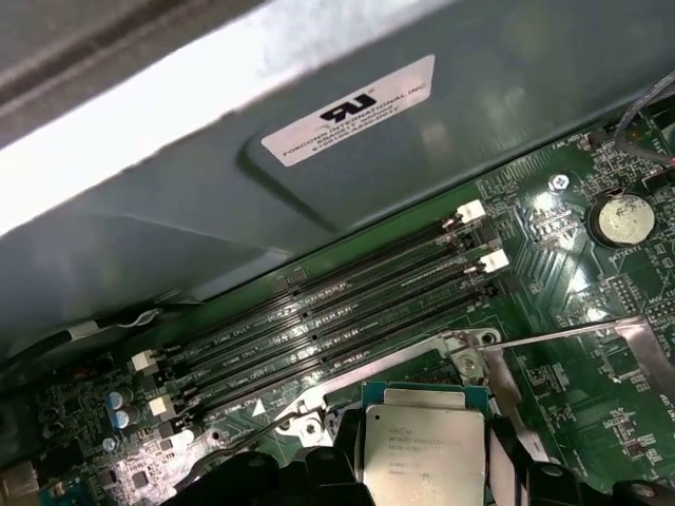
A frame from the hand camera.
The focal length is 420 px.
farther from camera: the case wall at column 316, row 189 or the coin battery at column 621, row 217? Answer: the coin battery
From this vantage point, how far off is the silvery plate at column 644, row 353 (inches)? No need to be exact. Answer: about 6 in
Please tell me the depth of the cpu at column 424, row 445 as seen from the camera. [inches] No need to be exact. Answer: about 6 in
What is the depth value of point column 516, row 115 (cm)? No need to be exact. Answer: about 12 cm
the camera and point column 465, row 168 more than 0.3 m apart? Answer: no
